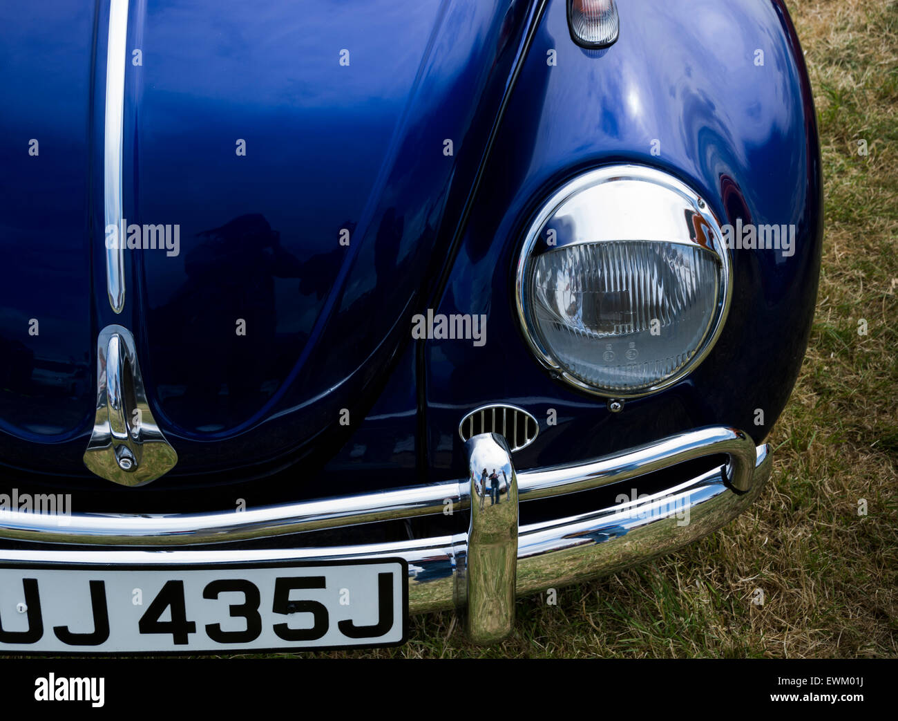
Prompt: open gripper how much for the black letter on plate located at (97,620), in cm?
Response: 5.7 cm

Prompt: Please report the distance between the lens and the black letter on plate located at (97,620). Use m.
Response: 1.325 m

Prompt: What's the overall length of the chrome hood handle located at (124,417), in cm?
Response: 16.6 cm

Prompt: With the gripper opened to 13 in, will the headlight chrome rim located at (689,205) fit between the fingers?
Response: yes

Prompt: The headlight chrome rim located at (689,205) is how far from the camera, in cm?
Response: 134.6 cm

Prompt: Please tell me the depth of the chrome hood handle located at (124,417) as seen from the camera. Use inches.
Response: 51.9 in

